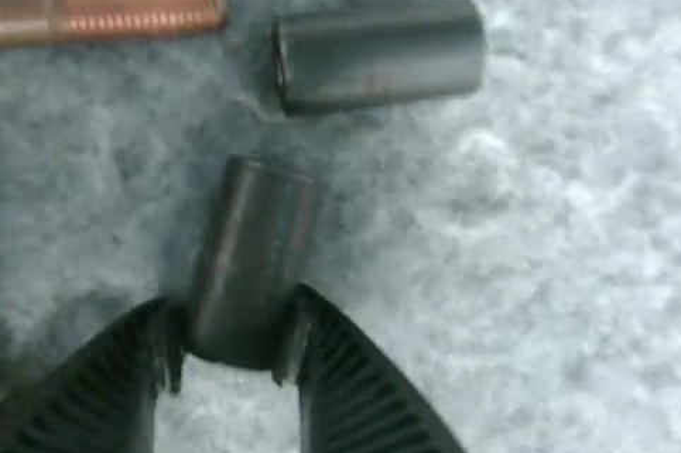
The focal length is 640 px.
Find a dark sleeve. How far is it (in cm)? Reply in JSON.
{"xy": [253, 246], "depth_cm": 10.9}
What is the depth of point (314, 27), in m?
0.103
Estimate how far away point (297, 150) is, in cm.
11.6
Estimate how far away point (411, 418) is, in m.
0.089
